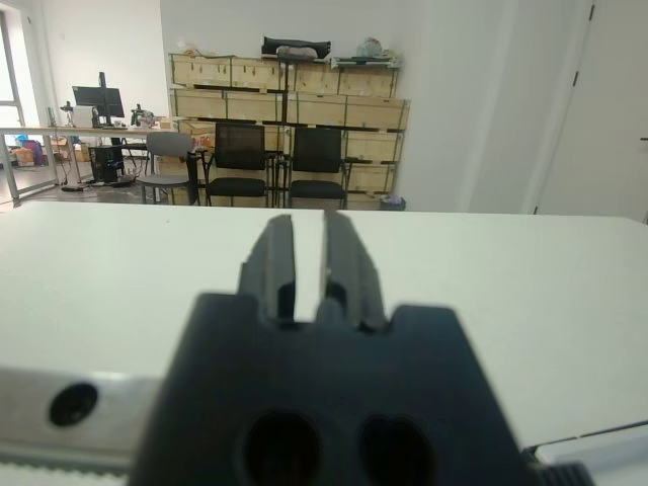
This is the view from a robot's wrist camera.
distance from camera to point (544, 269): 44.6 cm
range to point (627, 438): 15.8 cm
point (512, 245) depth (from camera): 53.9 cm
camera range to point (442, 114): 229.6 cm
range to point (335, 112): 243.5 cm
